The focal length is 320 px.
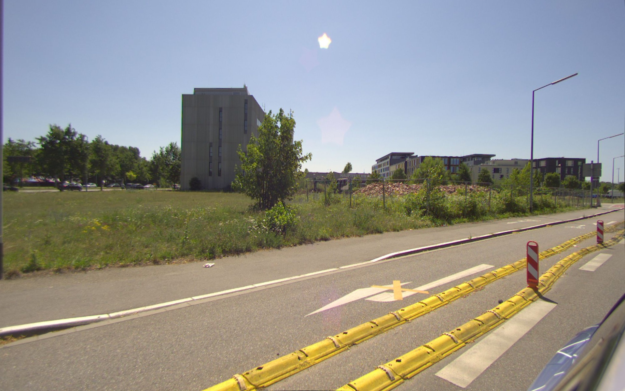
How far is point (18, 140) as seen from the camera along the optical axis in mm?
72740

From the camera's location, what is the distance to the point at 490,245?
30.5 ft

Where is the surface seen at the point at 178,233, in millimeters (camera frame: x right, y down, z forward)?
(-3295, 1022, 8225)

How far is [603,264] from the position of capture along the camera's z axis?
22.6 ft

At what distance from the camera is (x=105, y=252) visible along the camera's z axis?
6277 mm

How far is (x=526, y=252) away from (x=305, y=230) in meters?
5.71

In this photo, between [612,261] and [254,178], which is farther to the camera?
[254,178]

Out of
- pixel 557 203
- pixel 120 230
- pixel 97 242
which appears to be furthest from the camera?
pixel 557 203

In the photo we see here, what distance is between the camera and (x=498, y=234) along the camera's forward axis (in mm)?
11726

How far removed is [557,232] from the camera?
1287 centimetres

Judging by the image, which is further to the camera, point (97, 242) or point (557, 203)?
point (557, 203)

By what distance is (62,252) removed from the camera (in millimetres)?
6077

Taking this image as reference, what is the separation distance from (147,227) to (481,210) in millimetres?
16464

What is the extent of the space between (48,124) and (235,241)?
59.6 m

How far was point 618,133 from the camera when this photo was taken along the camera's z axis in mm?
39812

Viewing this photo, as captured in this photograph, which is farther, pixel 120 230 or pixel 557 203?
pixel 557 203

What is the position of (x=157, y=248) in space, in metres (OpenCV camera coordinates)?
(-3.19, 1.15, 6.83)

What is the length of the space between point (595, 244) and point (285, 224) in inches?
347

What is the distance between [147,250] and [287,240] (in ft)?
10.9

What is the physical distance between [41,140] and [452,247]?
206 feet

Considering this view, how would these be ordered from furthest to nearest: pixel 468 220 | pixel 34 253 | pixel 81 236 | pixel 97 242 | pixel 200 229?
pixel 468 220 → pixel 200 229 → pixel 81 236 → pixel 97 242 → pixel 34 253

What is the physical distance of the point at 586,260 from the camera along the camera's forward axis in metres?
7.24

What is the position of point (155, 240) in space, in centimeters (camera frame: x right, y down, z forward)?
(-358, 111, 756)
